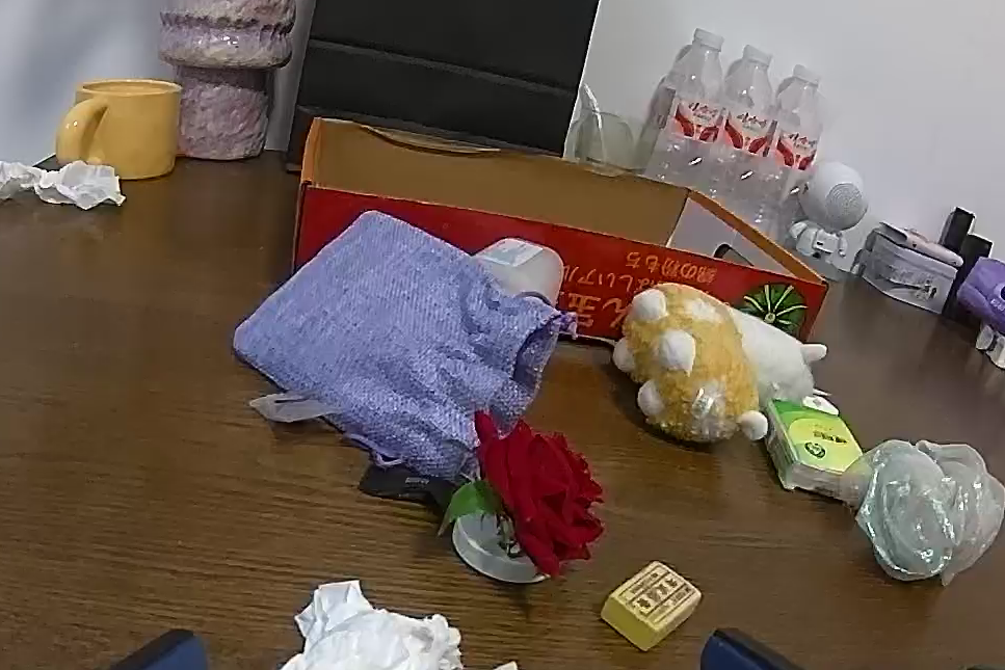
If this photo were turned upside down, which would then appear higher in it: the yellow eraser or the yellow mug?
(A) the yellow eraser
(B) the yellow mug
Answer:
A
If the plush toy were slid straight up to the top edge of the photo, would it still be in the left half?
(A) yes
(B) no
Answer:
B
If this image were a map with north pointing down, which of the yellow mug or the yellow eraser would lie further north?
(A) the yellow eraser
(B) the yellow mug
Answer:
A
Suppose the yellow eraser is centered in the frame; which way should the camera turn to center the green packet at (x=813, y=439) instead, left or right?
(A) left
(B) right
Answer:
B
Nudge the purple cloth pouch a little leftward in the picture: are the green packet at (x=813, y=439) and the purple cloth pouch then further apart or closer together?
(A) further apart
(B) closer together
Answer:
A
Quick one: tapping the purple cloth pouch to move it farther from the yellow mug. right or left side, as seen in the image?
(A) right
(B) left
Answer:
B
